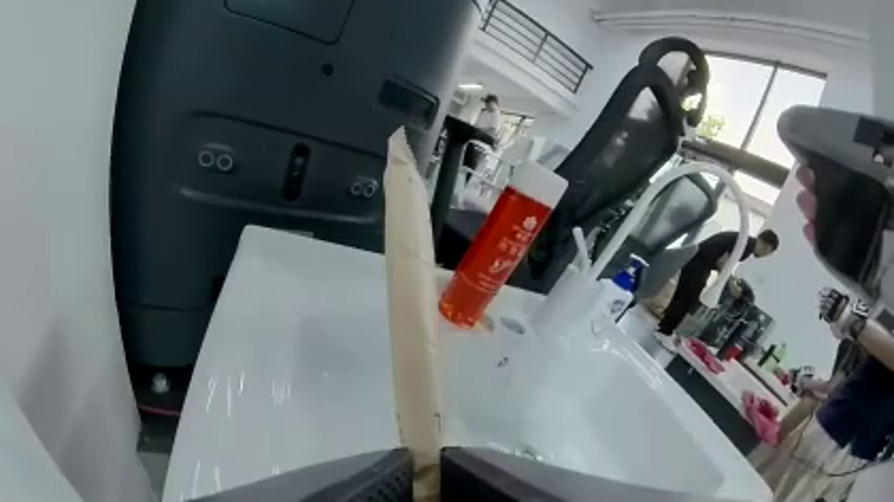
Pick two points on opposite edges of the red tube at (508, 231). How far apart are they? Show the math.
Actual span ≈ 21.0 cm
Edges: (454, 324), (545, 169)
Span in pixels = √((545 − 454)² + (324 − 169)²) = 180 px
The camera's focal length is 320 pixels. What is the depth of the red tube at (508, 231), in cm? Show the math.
Depth = focal length × actual span / span in pixels = 320 × 21.0 / 180 = 37.3 cm
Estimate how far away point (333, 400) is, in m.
0.220
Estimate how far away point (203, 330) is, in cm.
49.5
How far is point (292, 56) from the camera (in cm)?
34.3
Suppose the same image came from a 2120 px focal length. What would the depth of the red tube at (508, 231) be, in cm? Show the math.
Depth = focal length × actual span / span in pixels = 2120 × 21.0 / 180 = 247.3 cm
